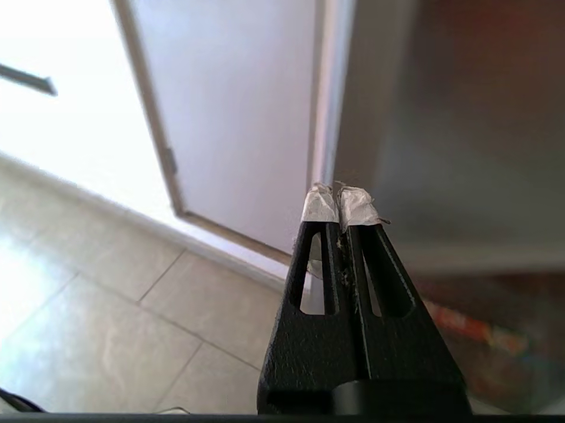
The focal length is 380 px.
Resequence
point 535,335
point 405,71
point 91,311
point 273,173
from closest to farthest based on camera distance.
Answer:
point 405,71 < point 535,335 < point 273,173 < point 91,311

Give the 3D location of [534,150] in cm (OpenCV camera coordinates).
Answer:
(32.1, -7.8, 46.1)

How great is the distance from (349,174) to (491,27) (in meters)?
0.29

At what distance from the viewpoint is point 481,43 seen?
1.394ft

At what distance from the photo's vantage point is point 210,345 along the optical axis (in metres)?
1.30

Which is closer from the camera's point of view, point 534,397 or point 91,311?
point 534,397

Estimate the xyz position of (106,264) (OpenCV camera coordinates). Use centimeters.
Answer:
(-69.9, 21.1, 154.5)

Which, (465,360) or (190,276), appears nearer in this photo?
(465,360)

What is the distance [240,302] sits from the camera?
1390 mm

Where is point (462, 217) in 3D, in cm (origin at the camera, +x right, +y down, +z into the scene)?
(28.3, 0.9, 57.6)

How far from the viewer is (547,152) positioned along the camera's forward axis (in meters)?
0.45

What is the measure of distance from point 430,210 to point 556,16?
1.007ft

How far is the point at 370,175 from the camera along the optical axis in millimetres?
613

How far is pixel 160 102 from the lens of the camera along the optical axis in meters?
1.13

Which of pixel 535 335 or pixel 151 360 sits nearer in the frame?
pixel 535 335

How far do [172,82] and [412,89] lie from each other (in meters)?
0.75

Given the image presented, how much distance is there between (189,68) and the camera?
0.98 m

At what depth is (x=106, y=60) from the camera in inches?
43.00

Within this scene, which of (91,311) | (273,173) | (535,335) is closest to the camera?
(535,335)

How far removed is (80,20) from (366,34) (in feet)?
2.95

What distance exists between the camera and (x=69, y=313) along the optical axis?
145.0 centimetres

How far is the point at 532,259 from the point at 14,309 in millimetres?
1715

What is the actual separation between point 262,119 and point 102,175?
94.2 cm
